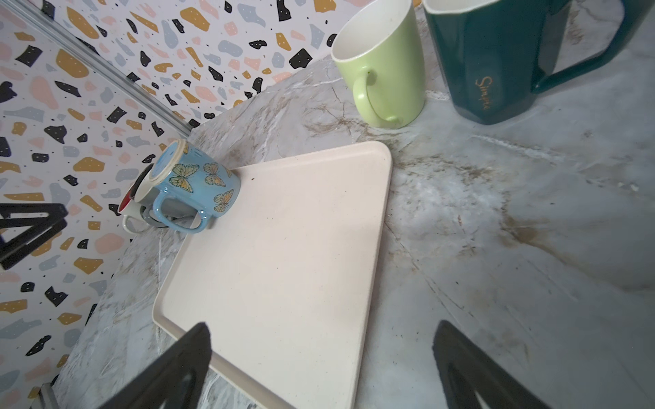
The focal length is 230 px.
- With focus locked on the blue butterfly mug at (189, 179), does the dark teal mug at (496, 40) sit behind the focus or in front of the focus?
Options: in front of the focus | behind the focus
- in front of the focus
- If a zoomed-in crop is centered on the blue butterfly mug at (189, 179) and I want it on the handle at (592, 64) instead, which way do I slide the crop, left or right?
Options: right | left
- right
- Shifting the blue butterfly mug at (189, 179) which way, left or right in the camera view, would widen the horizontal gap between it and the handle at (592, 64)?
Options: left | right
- left
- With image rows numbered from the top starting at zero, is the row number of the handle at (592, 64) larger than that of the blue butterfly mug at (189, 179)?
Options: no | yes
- no
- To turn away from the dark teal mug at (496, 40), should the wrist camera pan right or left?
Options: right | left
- left
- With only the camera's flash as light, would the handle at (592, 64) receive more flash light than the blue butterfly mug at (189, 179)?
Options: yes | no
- yes
